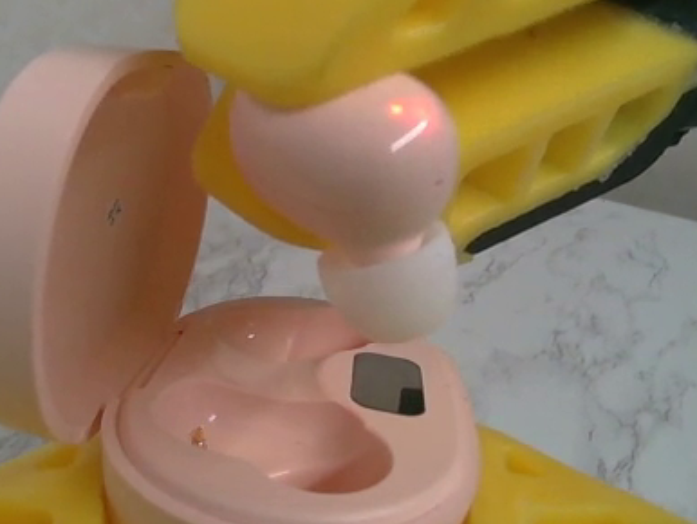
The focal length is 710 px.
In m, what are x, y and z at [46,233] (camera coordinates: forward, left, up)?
(0.055, 0.025, 0.002)

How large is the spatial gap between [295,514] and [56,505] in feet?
0.081

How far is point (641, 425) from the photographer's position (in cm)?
45.5

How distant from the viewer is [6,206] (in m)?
0.055

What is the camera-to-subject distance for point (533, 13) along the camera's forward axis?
0.208ft

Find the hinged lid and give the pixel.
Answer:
[62, 248]

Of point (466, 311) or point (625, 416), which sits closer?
point (625, 416)

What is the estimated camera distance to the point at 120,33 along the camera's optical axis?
65.6 cm

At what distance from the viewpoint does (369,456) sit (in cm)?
7.4

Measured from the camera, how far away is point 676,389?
48.0 centimetres

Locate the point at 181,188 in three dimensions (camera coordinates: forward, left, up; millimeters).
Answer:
(101, 24, 11)

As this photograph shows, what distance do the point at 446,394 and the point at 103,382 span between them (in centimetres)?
4.1

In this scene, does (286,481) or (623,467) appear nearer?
(286,481)

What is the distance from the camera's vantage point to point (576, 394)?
0.474 metres

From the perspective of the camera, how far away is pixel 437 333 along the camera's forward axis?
0.521m

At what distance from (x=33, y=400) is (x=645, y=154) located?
8.8cm

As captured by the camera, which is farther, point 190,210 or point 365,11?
point 190,210
